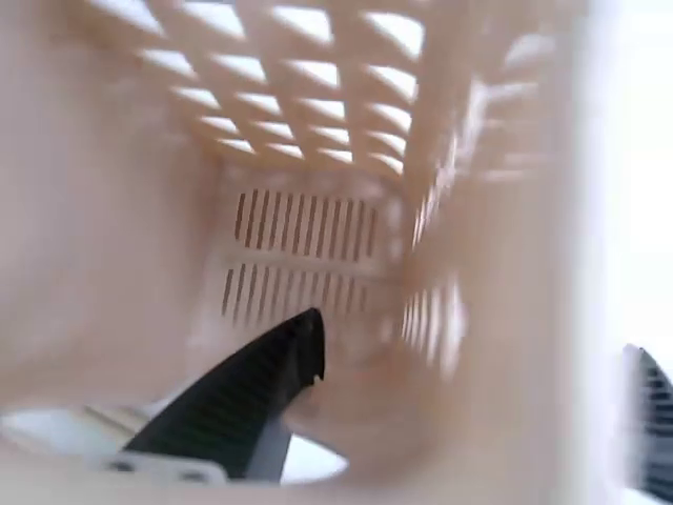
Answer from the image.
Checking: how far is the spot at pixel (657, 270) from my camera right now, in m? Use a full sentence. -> The estimated depth of the spot at pixel (657, 270) from the camera is 0.183 meters.
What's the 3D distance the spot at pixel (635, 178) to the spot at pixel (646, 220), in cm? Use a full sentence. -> The actual distance between the spot at pixel (635, 178) and the spot at pixel (646, 220) is close to 1.7 centimeters.
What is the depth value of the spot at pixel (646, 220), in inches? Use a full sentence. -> The depth of the spot at pixel (646, 220) is 7.2 inches.
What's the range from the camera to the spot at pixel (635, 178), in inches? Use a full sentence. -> From where the picture was taken, the spot at pixel (635, 178) is about 7.1 inches away.
